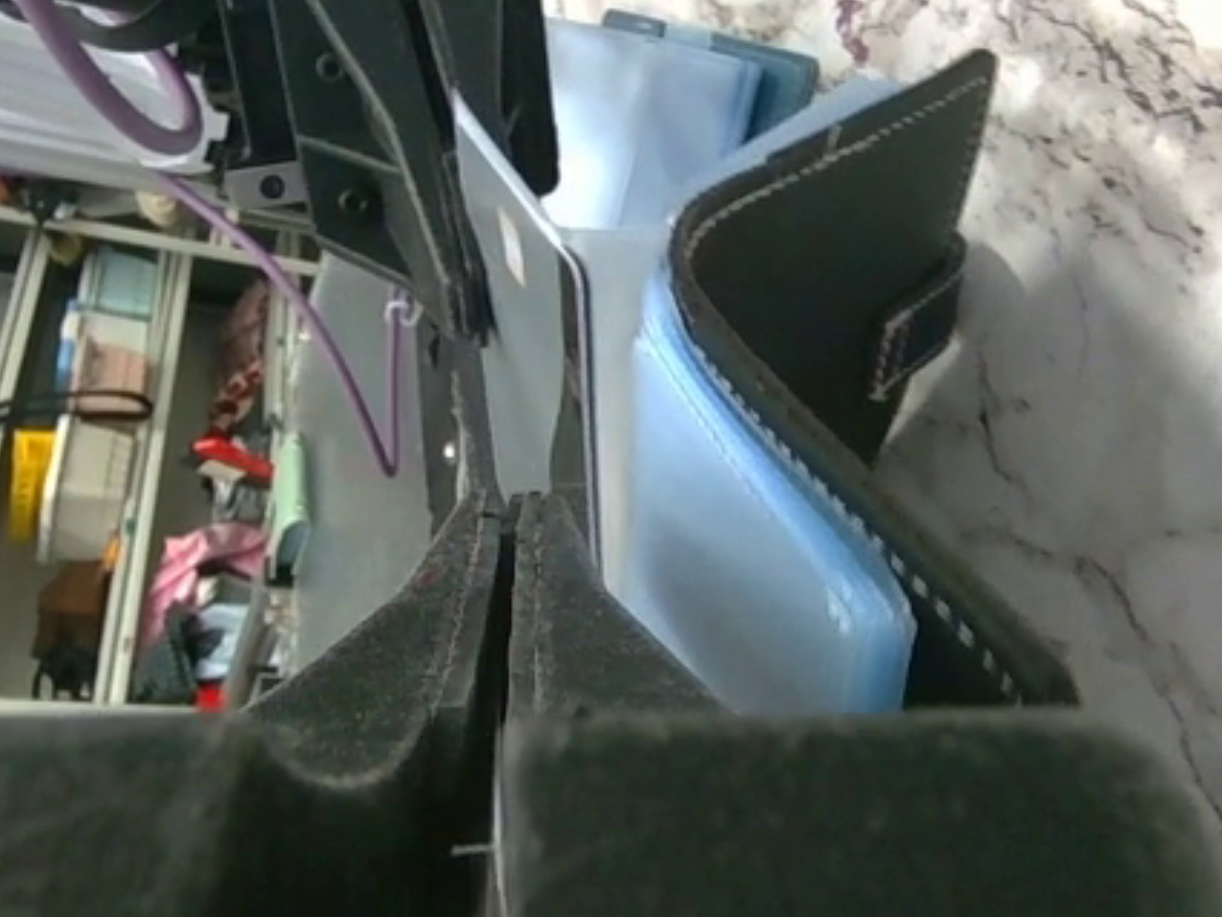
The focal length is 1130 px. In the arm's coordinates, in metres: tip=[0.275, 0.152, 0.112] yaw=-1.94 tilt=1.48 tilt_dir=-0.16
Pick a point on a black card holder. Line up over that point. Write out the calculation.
Black card holder: pixel (818, 265)
Spot straight below the gripper: (1104, 600)
Offset right in the image ≈ 0.014 m (as if seen from straight overhead; perspective puts the point's pixel left of the landing spot)
Offset up in the image ≈ 0.042 m
Image right, in the arm's axes = (cos(yaw), sin(yaw)) = (cos(-1.94), sin(-1.94)) = (-0.361, -0.933)
Image up, in the arm's axes = (-sin(yaw), cos(yaw)) = (0.933, -0.361)
Move = offset right * image right + offset up * image up = 0.014 * (-0.361, -0.933) + 0.042 * (0.933, -0.361) = (0.034, -0.028) m
Goal = tip + move = (0.275, 0.152) + (0.034, -0.028) = (0.309, 0.124) m
Length of the move = sqrt(0.034^2 + (-0.028)^2) = 0.044 m
Lined up to begin with (within 0.02 m)? 0.044 >= 0.02, so no
